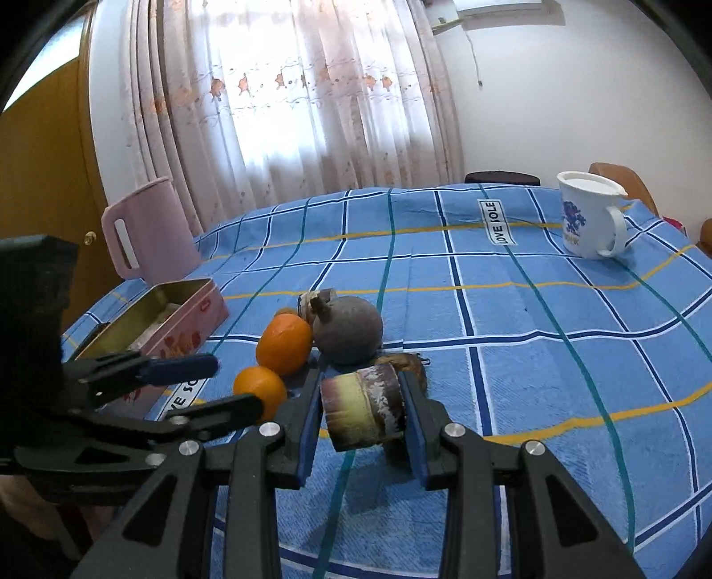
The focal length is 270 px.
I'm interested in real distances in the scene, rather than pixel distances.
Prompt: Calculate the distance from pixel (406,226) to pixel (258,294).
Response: approx. 231 millimeters

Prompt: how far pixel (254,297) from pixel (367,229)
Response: approx. 199 millimeters

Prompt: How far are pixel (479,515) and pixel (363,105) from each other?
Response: approx. 1786 millimeters

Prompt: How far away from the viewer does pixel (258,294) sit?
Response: approx. 319 millimeters

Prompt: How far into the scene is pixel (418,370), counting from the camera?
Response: approx. 157 millimeters

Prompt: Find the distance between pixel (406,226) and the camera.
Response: approx. 391 millimeters

